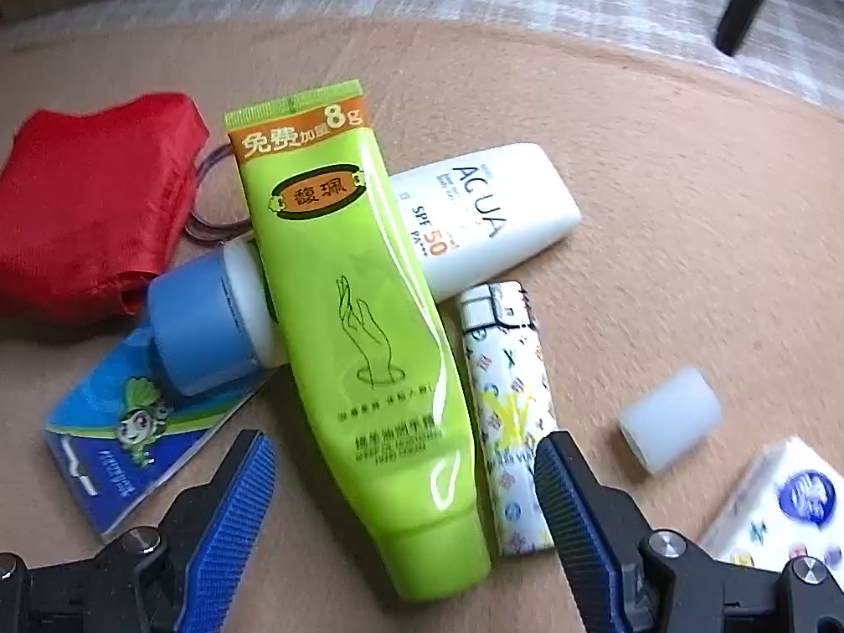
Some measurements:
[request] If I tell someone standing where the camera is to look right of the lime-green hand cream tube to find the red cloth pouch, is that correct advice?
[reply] No
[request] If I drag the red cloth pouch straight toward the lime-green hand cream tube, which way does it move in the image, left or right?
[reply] Right
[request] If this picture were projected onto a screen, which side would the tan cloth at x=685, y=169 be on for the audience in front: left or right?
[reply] Right
